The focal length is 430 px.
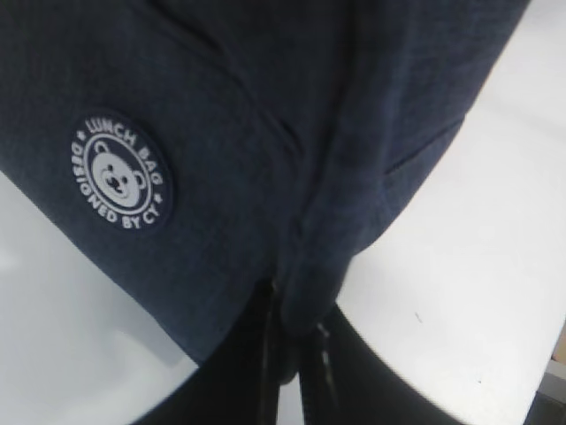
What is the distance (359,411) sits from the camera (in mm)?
63

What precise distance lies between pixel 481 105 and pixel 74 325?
265mm

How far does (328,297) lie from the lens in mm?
99

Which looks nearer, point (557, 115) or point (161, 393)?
point (161, 393)

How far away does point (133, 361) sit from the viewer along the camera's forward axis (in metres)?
0.211

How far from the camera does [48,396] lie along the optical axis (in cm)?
20.1

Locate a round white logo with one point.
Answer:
[120,183]

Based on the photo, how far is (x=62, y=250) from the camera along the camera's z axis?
21.7cm

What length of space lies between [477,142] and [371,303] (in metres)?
0.122

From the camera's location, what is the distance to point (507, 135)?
277 millimetres

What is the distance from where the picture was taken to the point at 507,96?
0.934 ft

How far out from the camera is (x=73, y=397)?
203 millimetres

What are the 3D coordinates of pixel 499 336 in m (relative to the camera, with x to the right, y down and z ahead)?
(0.121, 0.077, 0.246)

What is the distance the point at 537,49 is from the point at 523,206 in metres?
0.114

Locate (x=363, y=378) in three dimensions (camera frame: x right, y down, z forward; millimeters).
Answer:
(13, 30, 73)

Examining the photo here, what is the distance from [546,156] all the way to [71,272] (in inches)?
11.25
